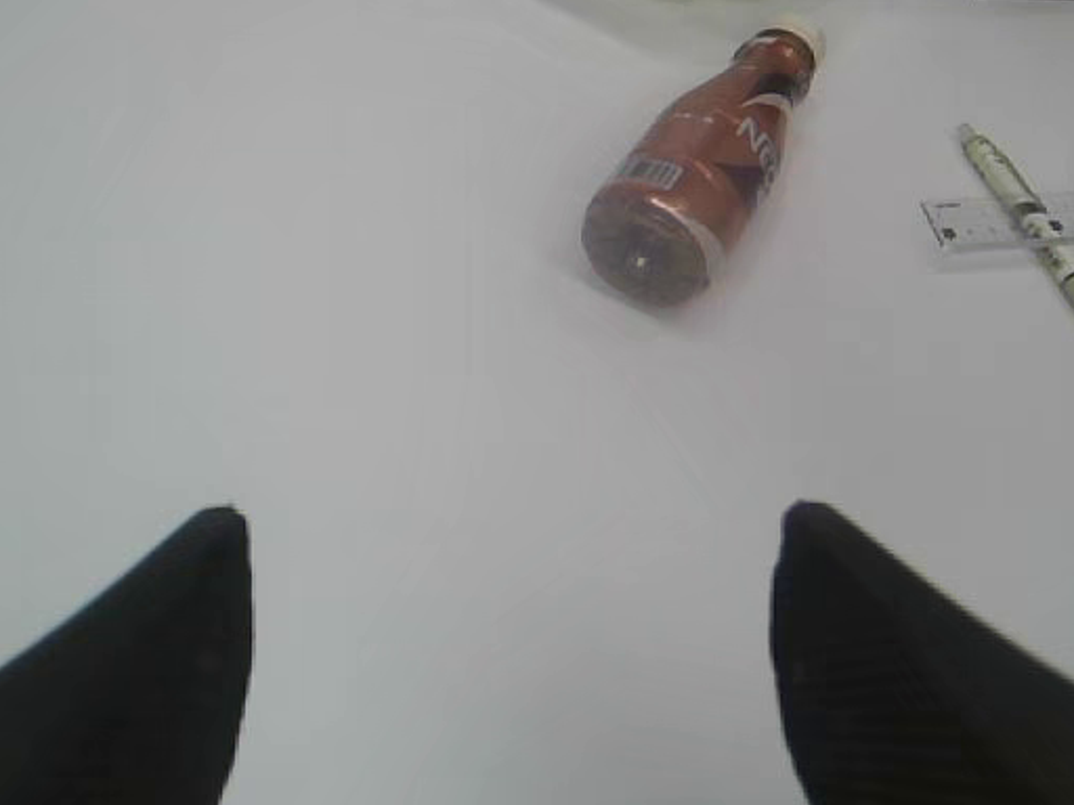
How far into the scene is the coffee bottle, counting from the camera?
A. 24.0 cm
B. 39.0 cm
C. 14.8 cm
B.
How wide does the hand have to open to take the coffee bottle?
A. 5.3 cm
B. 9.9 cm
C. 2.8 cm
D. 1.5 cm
A.
